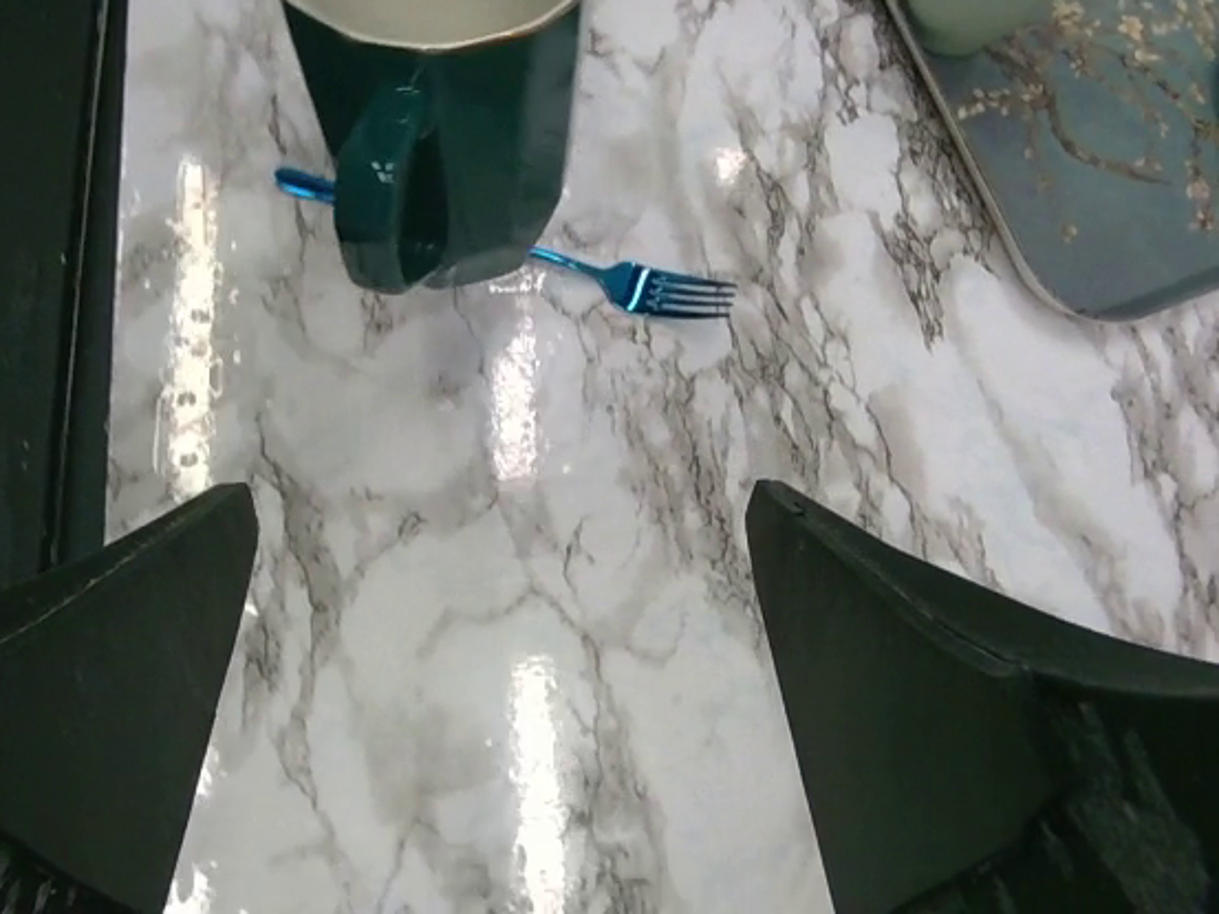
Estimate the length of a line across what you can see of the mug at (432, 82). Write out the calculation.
Real size ≈ 7.2 cm
Endpoints: (303, 69), (573, 97)
Apparent size = √((573 − 303)² + (97 − 69)²) = 271 px
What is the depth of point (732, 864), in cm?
35.4
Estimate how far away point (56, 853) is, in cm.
8.8
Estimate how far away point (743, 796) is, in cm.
36.0
